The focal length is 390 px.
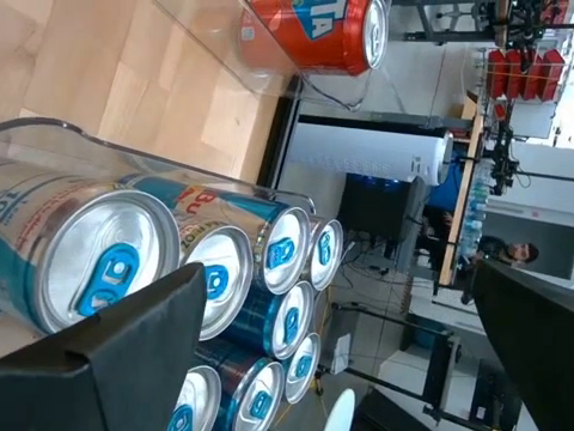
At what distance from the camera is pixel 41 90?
0.228m

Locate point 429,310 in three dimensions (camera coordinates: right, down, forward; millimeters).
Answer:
(1611, 1067, 4312)

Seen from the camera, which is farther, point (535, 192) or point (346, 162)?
point (535, 192)

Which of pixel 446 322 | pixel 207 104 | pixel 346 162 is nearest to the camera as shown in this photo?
pixel 207 104

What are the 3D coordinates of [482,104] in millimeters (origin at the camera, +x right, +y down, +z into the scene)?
(2603, -1473, 5043)

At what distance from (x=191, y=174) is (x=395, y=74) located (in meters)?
3.217

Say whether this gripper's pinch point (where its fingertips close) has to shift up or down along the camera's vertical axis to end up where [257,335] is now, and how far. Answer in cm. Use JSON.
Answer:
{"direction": "down", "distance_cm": 5.4}

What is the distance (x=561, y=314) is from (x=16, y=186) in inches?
6.03

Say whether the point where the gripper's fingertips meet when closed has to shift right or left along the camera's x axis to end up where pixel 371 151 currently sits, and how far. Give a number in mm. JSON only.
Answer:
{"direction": "right", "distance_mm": 245}

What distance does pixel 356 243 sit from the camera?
127.13 inches

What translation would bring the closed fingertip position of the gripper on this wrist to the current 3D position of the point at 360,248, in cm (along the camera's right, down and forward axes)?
(61.4, 26.0, 318.3)

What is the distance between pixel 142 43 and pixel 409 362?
13.715ft

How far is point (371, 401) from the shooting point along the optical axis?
11.648 feet

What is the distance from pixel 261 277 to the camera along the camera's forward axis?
210 millimetres

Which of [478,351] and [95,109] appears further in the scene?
[478,351]

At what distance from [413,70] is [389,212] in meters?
1.383

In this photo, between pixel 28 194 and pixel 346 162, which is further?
pixel 346 162

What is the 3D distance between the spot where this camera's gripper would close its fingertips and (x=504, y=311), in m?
0.042

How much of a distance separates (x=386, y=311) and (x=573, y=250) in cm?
175.2

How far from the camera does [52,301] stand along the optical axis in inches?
4.46

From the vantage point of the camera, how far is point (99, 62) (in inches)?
10.01

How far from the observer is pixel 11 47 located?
211mm

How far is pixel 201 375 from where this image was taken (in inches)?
7.26

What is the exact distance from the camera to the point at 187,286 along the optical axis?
89mm

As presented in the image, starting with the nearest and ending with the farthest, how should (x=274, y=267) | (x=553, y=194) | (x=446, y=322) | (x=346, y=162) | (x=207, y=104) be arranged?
(x=274, y=267)
(x=207, y=104)
(x=346, y=162)
(x=553, y=194)
(x=446, y=322)

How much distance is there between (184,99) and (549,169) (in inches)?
181.91

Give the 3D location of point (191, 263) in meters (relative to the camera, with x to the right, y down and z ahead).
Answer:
(-0.025, 0.013, 0.102)
